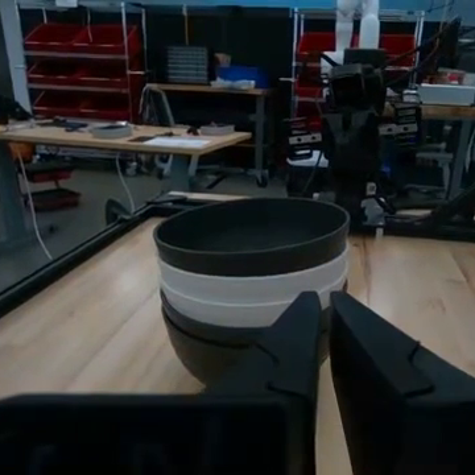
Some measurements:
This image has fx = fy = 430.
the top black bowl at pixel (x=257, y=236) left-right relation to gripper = left
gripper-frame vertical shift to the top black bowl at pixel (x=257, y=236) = down: 7.6 cm
